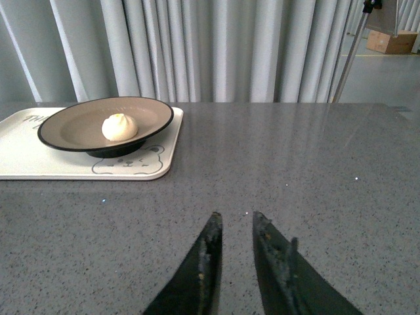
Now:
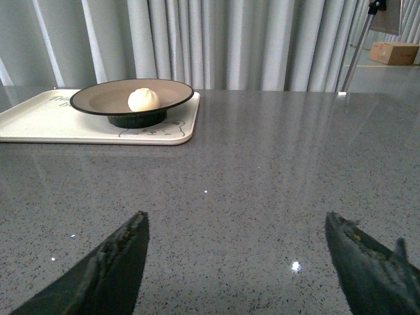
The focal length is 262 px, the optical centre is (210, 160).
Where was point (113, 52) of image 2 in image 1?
[92, 65]
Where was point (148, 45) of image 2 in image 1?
[128, 58]
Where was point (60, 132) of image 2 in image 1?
[29, 165]
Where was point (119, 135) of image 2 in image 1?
[92, 168]
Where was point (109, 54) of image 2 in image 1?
[87, 68]
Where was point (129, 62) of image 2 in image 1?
[109, 75]
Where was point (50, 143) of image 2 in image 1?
[17, 180]
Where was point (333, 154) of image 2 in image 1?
[320, 188]
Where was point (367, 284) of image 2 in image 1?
on the gripper
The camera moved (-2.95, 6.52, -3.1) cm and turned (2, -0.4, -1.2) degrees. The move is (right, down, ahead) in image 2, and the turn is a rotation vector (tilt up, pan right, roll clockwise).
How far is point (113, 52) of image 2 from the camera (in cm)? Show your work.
In image 1: (92, 65)
Lens distortion: small
With the camera's turn undone = (92, 65) rotated by (-2, 0.4, 1.2) degrees = (97, 73)
Shift in y = 73 − 52 = 21 px
Pixels from centre = 73 − 160 = -87 px
Depth = (focal length × move down − pixels from centre × move ahead) ÷ shift = (262 × 6.52 − (-87) × (-3.1)) ÷ 21 = (1708.24 − 269.7) ÷ 21 = 1438.54 ÷ 21 = 68.5 cm
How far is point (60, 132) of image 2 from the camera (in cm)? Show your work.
In image 1: (29, 165)
Lens distortion: small
With the camera's turn undone = (29, 165) rotated by (-2, 0.4, 1.2) degrees = (31, 170)
Shift in y = 170 − 132 = 38 px
Pixels from centre = 170 − 160 = 10 px
Depth = (focal length × move down − pixels from centre × move ahead) ÷ shift = (262 × 6.52 − 10 × (-3.1)) ÷ 38 = (1708.24 − (-31)) ÷ 38 = 1739.24 ÷ 38 = 45.8 cm
